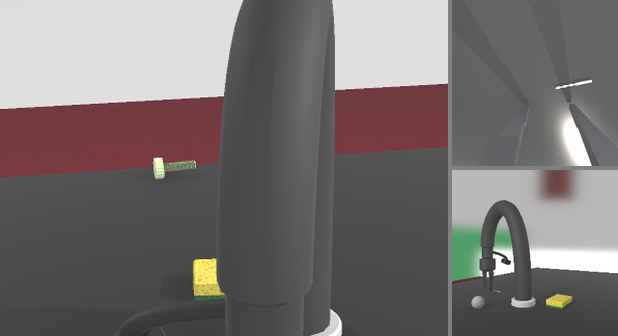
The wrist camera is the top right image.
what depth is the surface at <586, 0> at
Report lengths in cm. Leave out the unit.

9.8

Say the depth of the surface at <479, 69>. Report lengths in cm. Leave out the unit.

13.3

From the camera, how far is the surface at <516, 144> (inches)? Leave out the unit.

3.6

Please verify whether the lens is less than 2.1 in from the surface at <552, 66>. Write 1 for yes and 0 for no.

0

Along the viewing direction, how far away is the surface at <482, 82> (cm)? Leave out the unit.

14.1

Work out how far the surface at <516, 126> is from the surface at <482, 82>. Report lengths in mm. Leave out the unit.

79

